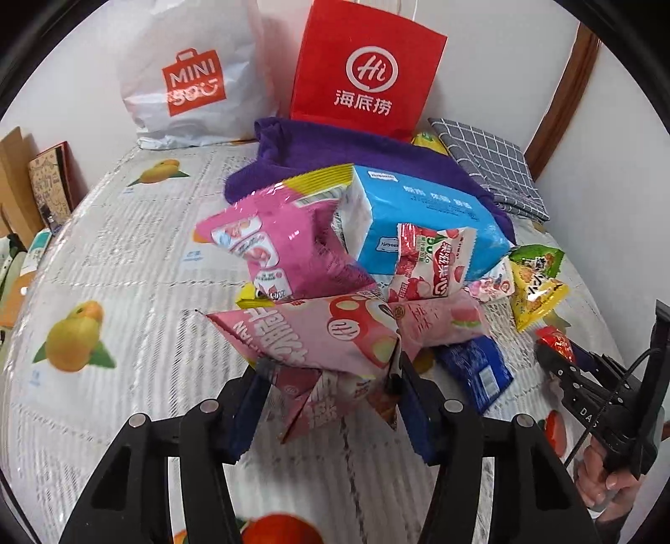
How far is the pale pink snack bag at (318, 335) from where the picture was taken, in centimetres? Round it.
9 cm
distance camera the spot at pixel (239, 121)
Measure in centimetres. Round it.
31 cm
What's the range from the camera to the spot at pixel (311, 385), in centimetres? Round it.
9 cm
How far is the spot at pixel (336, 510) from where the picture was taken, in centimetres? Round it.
10 cm
